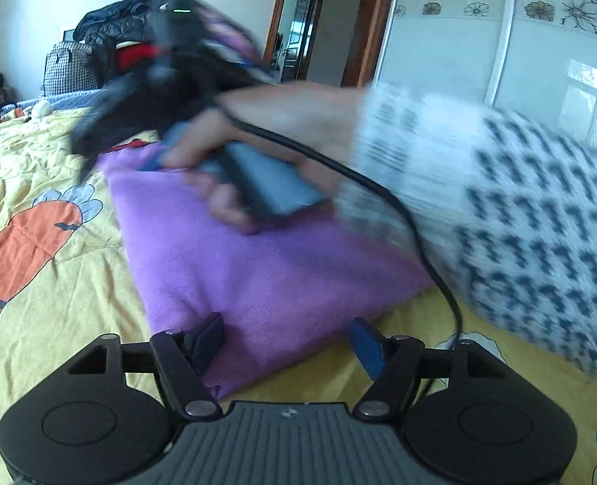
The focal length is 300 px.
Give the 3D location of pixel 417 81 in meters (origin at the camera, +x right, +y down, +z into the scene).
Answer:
(0.487, -0.653, 1.003)

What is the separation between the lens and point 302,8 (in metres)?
3.032

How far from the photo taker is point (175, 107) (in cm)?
16.5

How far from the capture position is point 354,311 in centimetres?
14.7

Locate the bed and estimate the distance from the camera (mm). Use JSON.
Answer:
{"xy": [46, 166], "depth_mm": 241}

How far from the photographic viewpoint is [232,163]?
0.500 feet

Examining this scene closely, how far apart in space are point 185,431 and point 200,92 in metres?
0.174

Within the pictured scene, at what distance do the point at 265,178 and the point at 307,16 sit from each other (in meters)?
4.194

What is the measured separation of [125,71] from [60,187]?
1800 mm

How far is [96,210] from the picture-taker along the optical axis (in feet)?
0.625

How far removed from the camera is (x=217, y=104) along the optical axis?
0.141 meters

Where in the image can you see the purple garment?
(253, 265)

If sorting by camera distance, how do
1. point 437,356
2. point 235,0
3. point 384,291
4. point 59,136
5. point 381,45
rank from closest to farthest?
point 437,356, point 384,291, point 59,136, point 381,45, point 235,0

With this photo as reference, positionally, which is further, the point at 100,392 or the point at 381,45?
the point at 381,45

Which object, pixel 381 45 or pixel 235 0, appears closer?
pixel 381 45

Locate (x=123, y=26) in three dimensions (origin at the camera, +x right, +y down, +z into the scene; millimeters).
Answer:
(-1043, -1335, 1197)

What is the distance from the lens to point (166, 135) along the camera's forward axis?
0.610ft

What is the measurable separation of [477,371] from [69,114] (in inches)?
28.92

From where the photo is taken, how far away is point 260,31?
1.865 meters
